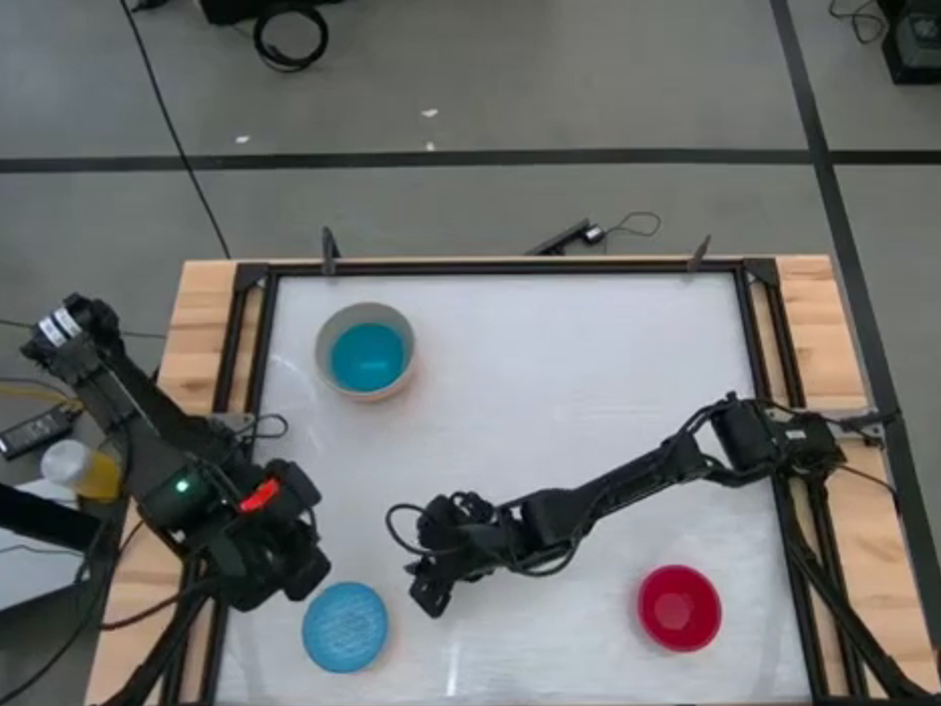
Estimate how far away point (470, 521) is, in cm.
85.3
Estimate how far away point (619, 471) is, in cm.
73.2
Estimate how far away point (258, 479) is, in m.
0.812
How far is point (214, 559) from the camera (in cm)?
65.0
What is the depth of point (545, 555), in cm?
75.4
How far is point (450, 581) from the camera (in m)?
0.855
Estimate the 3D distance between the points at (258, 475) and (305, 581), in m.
0.159
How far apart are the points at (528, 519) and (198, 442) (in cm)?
47.5
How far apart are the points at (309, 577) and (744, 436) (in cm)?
51.8
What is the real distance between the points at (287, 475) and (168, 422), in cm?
20.9
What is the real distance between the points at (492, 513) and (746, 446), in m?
0.383
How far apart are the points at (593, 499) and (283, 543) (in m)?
0.373
